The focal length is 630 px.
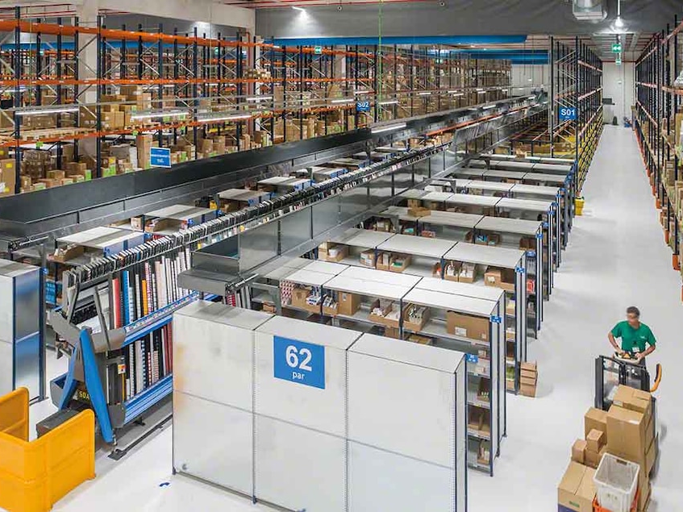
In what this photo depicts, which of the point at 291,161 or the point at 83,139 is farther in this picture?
the point at 83,139

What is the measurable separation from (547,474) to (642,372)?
1482 mm

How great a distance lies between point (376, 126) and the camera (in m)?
8.57

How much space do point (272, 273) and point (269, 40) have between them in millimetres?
12707

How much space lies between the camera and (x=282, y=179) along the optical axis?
12398 mm

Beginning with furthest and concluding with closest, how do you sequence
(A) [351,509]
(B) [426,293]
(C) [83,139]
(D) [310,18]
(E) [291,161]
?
1. (D) [310,18]
2. (C) [83,139]
3. (E) [291,161]
4. (B) [426,293]
5. (A) [351,509]

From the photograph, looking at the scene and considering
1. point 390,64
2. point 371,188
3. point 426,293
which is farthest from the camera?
point 390,64

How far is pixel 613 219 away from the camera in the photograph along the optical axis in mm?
15703

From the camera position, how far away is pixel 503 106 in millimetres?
22785

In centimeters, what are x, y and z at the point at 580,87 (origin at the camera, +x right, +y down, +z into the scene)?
(908, -639, 2357)

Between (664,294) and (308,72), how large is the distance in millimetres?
14652

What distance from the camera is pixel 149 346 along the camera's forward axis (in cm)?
616

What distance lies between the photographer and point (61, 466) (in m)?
5.20

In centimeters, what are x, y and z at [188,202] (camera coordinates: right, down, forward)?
(-263, -91, 1093)

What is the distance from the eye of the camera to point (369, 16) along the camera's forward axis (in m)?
15.5

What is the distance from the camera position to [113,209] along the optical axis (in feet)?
25.5

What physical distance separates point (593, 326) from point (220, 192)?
6.05 metres

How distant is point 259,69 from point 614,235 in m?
10.5

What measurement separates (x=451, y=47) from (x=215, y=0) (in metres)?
10.8

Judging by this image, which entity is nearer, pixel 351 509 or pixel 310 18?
pixel 351 509

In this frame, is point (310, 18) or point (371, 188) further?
point (310, 18)

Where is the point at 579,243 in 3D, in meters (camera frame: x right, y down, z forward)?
(5.13, -0.26, 13.40)

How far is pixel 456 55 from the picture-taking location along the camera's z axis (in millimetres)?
25850
